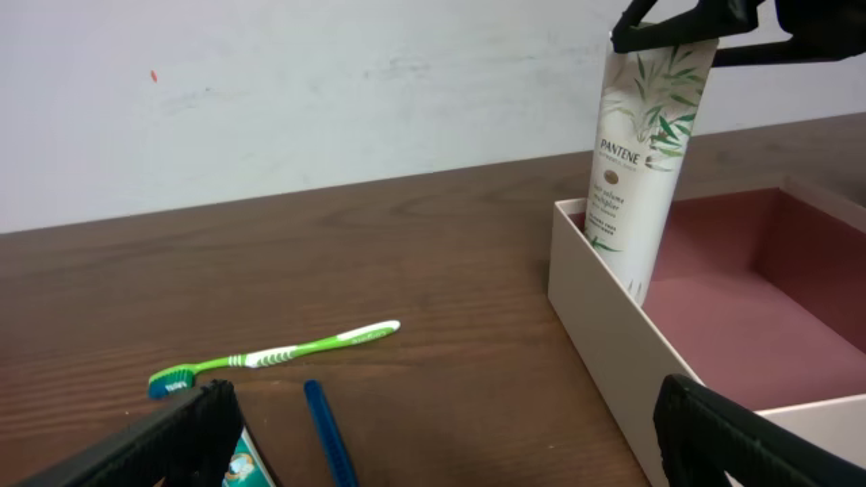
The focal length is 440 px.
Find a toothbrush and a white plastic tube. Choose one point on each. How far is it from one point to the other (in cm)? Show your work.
Toothbrush: at (172, 379), depth ≈ 31.4 cm
White plastic tube: at (656, 76), depth ≈ 22.7 cm
Offset in the image plane ≈ 35.7 cm
Depth offset = 31.4 - 22.7 = 8.7 cm
Total distance = sqrt(offset in the image plane^2 + depth offset^2) = sqrt(35.7^2 + 8.7^2) = 36.7 cm
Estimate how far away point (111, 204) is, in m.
0.568
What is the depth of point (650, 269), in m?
0.298
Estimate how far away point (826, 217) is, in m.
0.308
